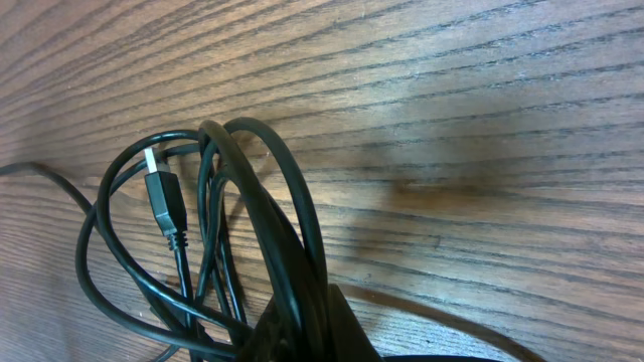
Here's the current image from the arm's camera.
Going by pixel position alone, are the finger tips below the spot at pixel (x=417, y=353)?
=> No.
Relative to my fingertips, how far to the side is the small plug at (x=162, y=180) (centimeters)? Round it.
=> That's 7 cm left.
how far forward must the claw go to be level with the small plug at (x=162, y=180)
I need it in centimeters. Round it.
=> That'd be 6 cm.
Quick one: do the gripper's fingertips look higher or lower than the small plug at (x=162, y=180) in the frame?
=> In the frame, the gripper's fingertips appear lower than the small plug at (x=162, y=180).
